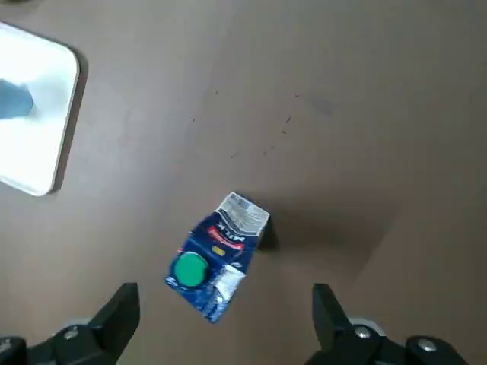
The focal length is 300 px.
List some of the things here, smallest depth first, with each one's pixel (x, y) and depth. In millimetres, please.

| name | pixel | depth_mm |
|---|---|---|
| blue carton | [216, 255] | 288 |
| blue cup | [15, 101] | 481 |
| white tray | [30, 146] | 521 |

